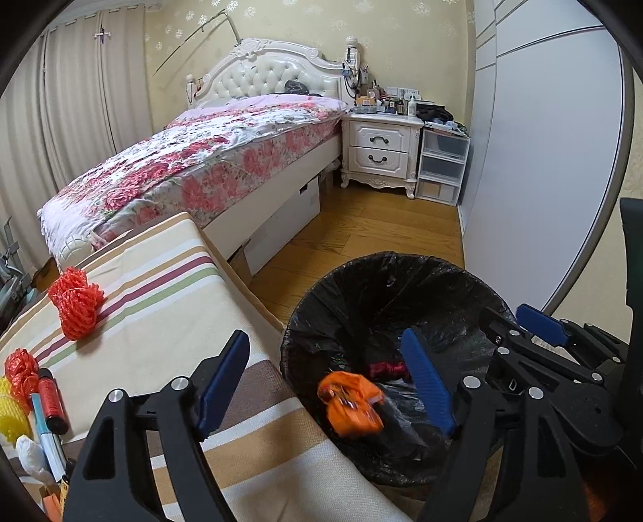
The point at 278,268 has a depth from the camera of 115.3 centimetres.
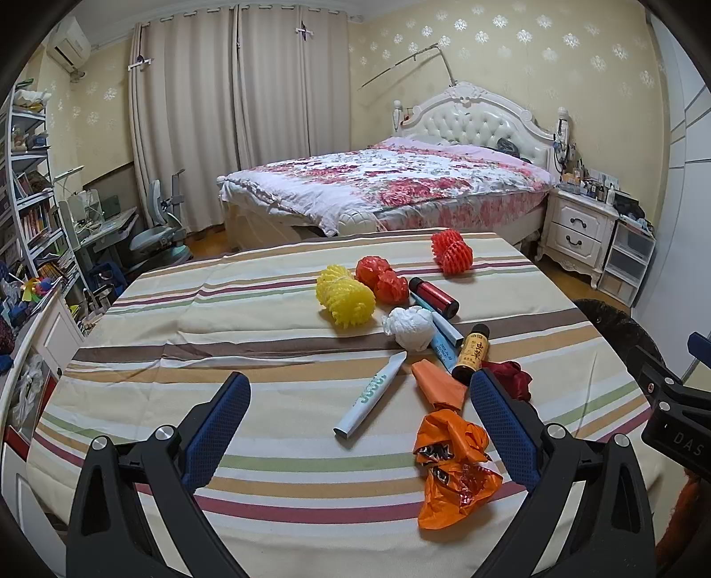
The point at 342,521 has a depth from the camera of 13.7 centimetres.
